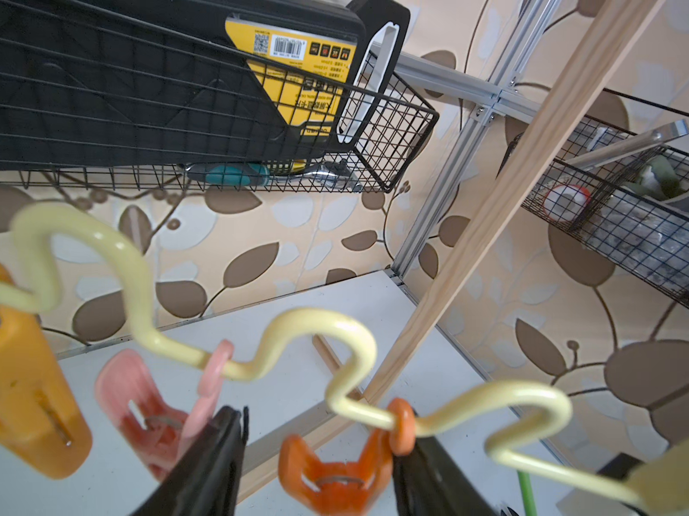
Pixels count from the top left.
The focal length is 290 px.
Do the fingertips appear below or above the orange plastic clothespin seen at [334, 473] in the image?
Above.
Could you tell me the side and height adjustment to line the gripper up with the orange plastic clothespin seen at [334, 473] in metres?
Right by 0.006 meters, down by 0.019 meters.
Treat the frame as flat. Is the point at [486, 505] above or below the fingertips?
Below.
